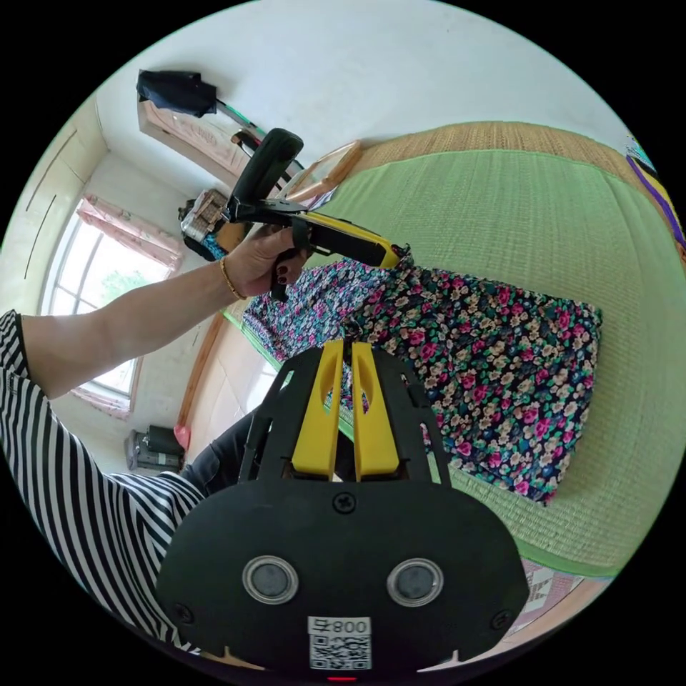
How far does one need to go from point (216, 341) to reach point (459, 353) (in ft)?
12.382

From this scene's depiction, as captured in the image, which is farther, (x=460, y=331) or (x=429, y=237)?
(x=429, y=237)

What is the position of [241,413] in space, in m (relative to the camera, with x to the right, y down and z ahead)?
(-1.088, 0.654, 1.884)

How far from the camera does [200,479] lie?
34.3 centimetres

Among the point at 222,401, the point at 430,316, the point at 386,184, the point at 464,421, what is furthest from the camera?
the point at 222,401

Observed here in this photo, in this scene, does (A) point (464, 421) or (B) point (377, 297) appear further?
(B) point (377, 297)

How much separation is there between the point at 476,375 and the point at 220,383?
118.32 inches

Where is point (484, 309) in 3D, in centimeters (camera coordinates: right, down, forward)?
(21.6, -6.3, 26.9)

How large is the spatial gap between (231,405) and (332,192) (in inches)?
90.90

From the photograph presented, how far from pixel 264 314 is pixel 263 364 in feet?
4.479

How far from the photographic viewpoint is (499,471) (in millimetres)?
181

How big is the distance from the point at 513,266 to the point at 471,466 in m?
0.337

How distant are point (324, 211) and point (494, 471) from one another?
3.396 ft

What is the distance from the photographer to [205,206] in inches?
70.35

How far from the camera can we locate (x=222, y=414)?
2.169 m

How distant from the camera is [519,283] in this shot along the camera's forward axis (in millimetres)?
260

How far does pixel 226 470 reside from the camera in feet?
1.227

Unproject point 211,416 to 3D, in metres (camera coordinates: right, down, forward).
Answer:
(-1.878, 0.928, 2.371)

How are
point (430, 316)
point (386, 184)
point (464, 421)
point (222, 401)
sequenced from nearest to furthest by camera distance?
point (464, 421), point (430, 316), point (386, 184), point (222, 401)

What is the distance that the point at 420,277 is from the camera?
0.368 meters

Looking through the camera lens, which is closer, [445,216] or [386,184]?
[445,216]

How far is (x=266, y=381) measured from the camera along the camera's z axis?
181.5cm

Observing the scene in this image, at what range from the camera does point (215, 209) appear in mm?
1897
